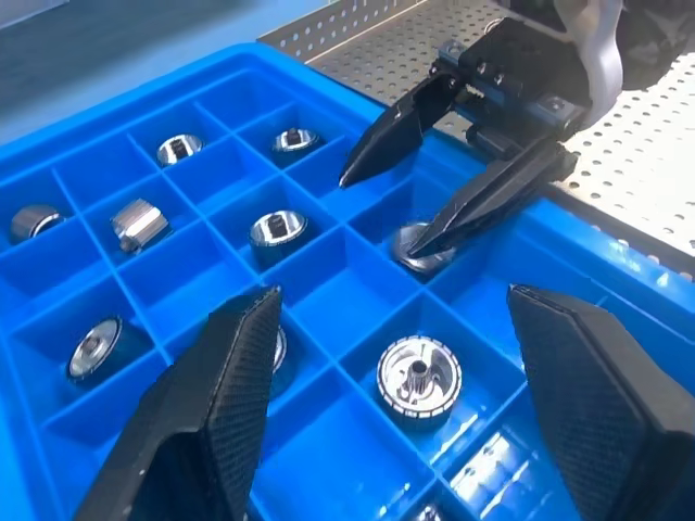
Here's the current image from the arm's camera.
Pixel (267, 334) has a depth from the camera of 4 inches.
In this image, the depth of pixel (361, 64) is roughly 18 inches.
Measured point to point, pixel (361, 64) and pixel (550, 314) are 17 inches apart.
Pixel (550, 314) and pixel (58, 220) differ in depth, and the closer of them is pixel (550, 314).
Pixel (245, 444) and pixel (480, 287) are 7 inches apart.
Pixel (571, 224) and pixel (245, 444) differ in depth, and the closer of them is pixel (245, 444).
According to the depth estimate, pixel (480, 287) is 9 inches from the camera.
